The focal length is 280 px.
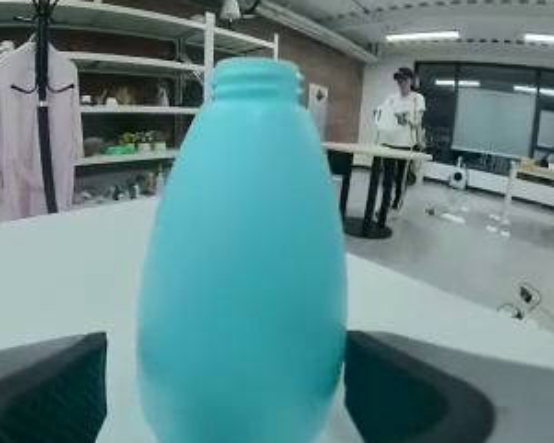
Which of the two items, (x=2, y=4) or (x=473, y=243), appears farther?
(x=473, y=243)

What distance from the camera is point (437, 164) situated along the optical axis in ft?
18.781

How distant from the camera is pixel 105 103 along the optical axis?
81.10 inches

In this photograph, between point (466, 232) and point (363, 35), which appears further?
point (363, 35)

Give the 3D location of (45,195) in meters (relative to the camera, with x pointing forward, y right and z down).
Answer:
(0.964, -1.014, -0.101)

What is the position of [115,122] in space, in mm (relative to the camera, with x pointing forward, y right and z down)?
(2480, -1677, -1042)

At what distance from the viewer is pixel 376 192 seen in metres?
2.472

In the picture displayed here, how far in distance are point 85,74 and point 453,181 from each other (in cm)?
648.0

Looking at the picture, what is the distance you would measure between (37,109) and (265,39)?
379.8 cm

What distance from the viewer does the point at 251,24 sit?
3.441 meters

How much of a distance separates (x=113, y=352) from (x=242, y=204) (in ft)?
0.462

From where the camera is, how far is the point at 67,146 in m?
1.027

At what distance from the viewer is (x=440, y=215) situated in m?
3.414

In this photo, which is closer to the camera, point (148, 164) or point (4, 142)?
point (4, 142)

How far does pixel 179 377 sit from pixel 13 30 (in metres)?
3.252

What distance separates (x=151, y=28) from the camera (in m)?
2.258

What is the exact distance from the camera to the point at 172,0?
2.564 meters

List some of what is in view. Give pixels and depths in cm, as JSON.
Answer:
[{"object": "coat rack", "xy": [41, 81], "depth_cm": 81.2}]
